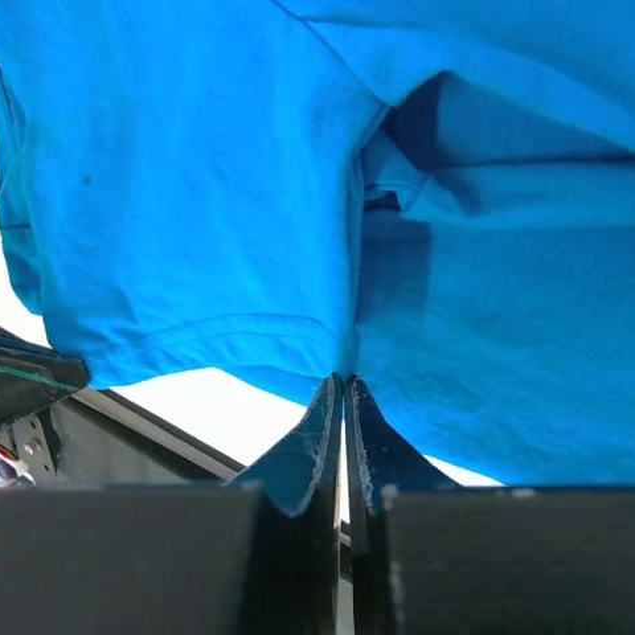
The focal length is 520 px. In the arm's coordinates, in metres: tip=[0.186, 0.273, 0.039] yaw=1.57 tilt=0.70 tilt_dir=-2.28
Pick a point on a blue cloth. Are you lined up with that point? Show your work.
Blue cloth: at (499, 211)
Going straight down, the gripper lands at: (381, 359)
Offset right in the picture ≈ 0.033 m
Offset up in the picture ≈ 0.052 m
Picture right, in the arm's axes = (cos(yaw), sin(yaw)) = (cos(1.57), sin(1.57)) = (0.001, 1.000)
Picture up, in the arm's axes = (-sin(yaw), cos(yaw)) = (-1.000, 0.001)
Move = offset right · picture right + offset up · picture up = 0.033 · (0.001, 1.000) + 0.052 · (-1.000, 0.001) = (-0.052, 0.033) m
Target = tip + move = (0.186, 0.273) + (-0.052, 0.033) = (0.134, 0.306) m
Distance to move = √((-0.052)² + 0.033²) = 0.062 m
Lined up (within 0.02 m)? 0.062 ≥ 0.02, so no
